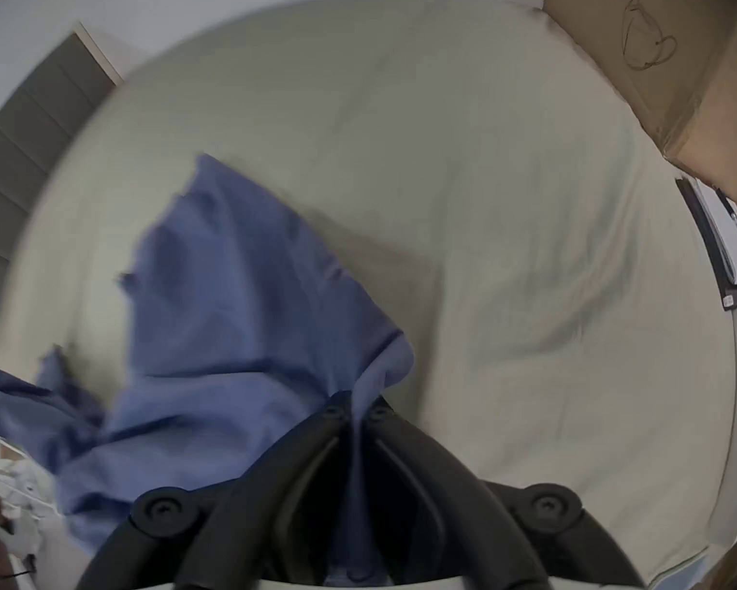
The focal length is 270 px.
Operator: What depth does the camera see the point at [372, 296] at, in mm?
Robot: 165mm
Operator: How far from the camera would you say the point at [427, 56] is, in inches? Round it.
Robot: 10in
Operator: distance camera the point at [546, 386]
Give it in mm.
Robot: 137mm
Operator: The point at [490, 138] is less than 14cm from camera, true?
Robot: No
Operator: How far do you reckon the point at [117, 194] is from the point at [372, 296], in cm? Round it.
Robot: 37cm
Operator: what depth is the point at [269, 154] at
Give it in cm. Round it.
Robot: 21cm
